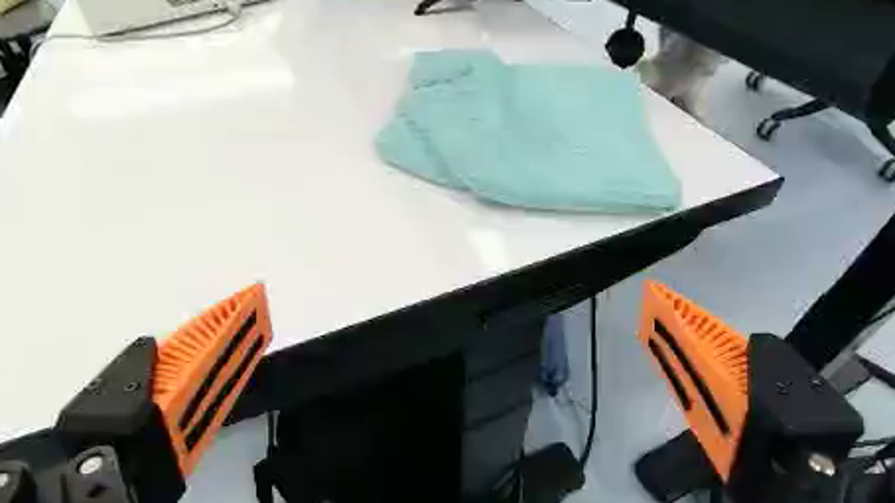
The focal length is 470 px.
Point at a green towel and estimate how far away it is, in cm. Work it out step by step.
Position in the image: (519, 135)
Opposite edges: (396, 114), (658, 150)
Size in the image = sqrt((658 - 396)**2 + (150 - 114)**2) = 264 px
True size ~ 21.9 cm
Depth = focal length * true size / size in the image = 470 * 21.9 / 264 = 39.0 cm
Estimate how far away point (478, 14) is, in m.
0.62
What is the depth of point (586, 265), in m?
0.32
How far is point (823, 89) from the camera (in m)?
0.46
